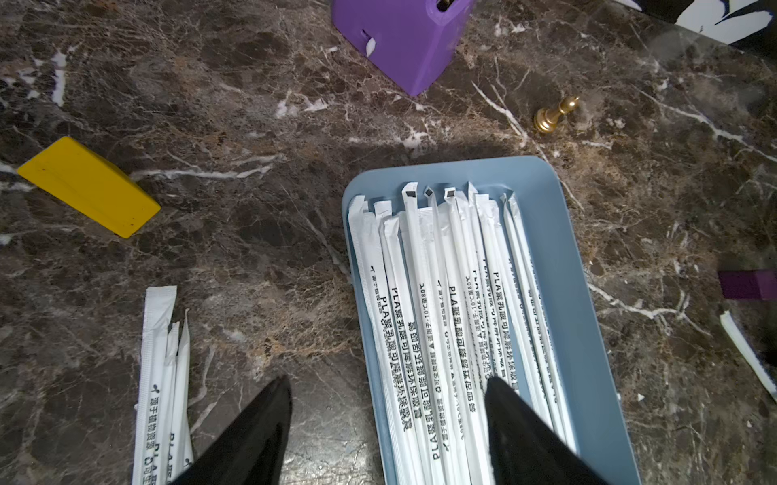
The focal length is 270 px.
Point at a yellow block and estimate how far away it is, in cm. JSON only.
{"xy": [88, 190], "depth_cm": 16.3}
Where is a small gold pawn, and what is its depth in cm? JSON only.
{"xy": [555, 114], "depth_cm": 27.4}
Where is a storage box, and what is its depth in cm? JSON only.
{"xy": [559, 259], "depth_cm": 23.5}
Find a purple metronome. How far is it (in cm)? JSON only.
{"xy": [403, 37], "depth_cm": 21.7}
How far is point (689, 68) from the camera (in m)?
0.375
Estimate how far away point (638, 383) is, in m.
0.262
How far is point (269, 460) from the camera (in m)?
0.082
